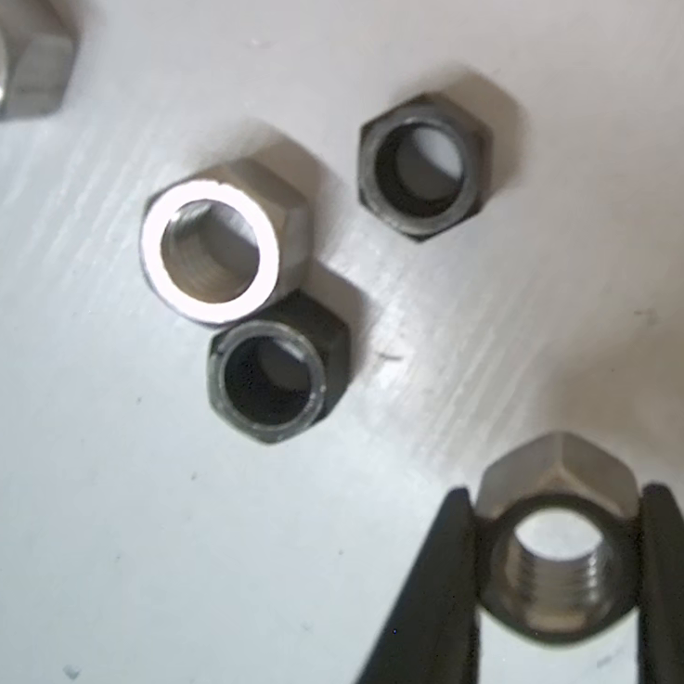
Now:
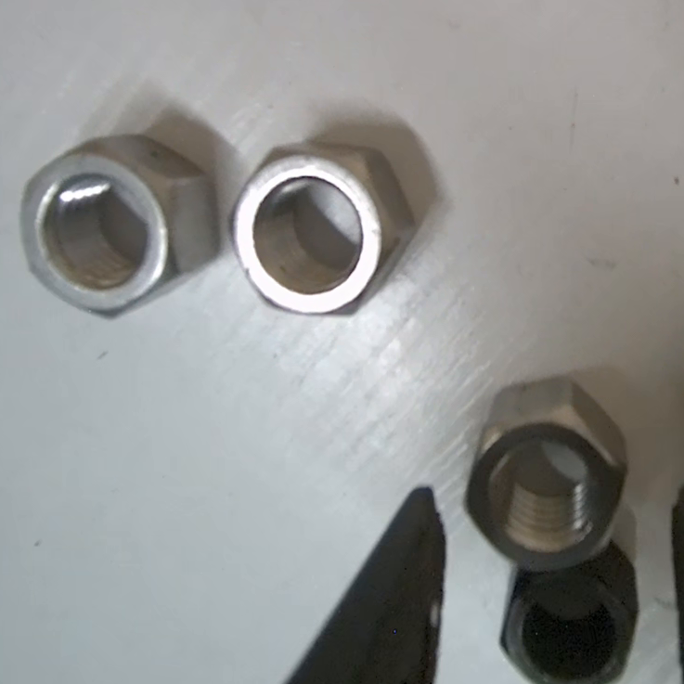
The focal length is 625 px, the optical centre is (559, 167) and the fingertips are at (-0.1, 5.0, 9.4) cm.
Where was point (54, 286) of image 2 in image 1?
out of view
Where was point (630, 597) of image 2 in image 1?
[323, 341]
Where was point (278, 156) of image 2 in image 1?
out of view
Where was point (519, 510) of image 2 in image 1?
[205, 277]
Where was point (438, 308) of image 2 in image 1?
[114, 113]
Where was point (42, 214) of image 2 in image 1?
out of view
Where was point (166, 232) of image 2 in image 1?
out of view
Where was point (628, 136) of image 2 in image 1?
out of view
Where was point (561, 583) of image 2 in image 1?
[250, 332]
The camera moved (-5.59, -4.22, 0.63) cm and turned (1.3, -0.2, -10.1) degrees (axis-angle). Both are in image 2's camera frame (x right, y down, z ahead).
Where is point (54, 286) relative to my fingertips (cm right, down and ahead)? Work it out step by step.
Match in image 1: out of view, so can't triangulate
Estimated depth ≈ 9.4 cm
Right of the camera = (x - centre x) * depth / focal length = (54 - 559) * 9.4 / 625 = -7.6 cm
Down from the camera = (y - centre y) * depth / focal length = (286 - 167) * 9.4 / 625 = 1.8 cm
Offset = (right, down, depth) - fingertips = (-7.6, 1.8, 9.4) - (-0.1, 5.0, 9.4) = (-7.5, -3.2, 0.0) cm
Is that point where the fingertips would close? no
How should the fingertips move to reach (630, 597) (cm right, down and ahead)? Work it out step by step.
Match in image 1: (323, 341)
Lens distortion: small
Corrected for the turn = (323, 341) rotated by (-1.3, 0.2, 10.1) degrees = (296, 312)
Parallax in x = 296 - 630 = -334 px
Pixels from centre = 296 - 559 = -263 px
Depth = (focal length * move right - pixels from centre * move ahead) / parallax = (625 * (-5.59) - (-263) * 0.63) / (-334) = (-3493.75 - (-165.69)) / (-334) = -3328.06 / (-334) = 10.0 cm
Right of the camera ≈ 1.1 cm
Down from the camera ≈ 6.4 cm
Offset = (right, down, depth) - fingertips = (1.1, 6.4, 10.0) - (-0.1, 5.0, 9.4) = (1.2, 1.4, 0.6) cm
Is that point where the fingertips would close? maybe
